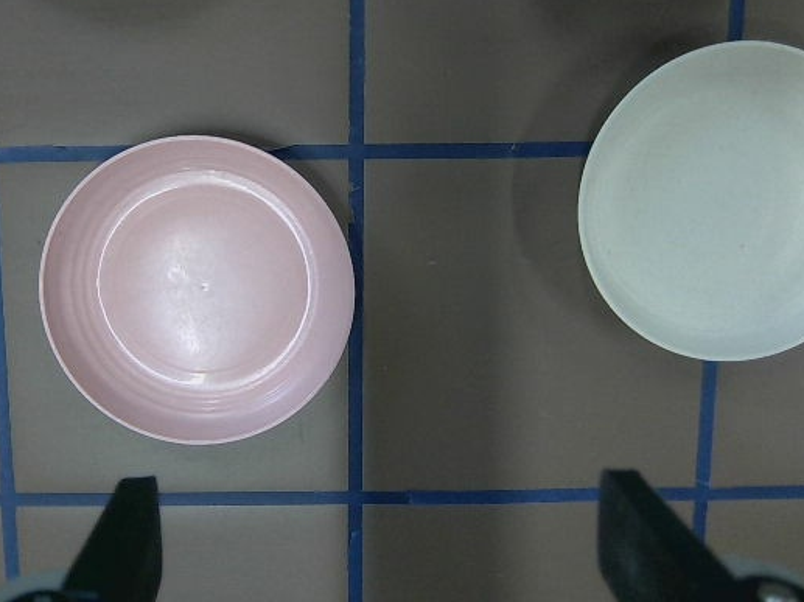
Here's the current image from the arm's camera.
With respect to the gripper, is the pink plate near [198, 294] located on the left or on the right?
left
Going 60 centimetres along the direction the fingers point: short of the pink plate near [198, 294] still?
nope
